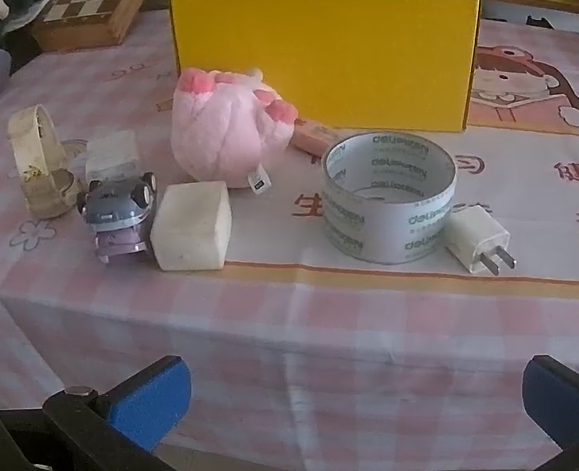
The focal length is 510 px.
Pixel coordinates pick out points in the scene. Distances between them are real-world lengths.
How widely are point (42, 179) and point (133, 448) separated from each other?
29.5cm

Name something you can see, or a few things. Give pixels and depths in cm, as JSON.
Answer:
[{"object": "white plug", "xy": [479, 241], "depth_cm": 27.8}]

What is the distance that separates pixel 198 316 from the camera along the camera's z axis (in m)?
0.28

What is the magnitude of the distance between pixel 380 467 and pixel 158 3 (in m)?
0.78

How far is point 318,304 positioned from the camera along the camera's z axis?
0.925 ft

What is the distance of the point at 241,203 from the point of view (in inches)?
14.01

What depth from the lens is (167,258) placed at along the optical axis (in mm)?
301

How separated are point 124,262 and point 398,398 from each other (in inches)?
7.32

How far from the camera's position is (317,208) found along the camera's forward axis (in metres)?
0.35

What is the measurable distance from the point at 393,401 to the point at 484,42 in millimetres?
489

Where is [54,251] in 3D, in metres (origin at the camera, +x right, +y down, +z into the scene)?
(-0.163, 0.010, 0.331)

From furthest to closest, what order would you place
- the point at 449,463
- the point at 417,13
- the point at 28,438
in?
the point at 417,13 > the point at 449,463 > the point at 28,438

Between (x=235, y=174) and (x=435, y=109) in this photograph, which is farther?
(x=435, y=109)

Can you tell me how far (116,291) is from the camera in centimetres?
30.0

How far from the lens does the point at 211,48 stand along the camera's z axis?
39.1cm

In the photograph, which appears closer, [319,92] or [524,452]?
[524,452]

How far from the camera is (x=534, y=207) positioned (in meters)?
0.33

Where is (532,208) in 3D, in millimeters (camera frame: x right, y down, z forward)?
(168, -19, 332)
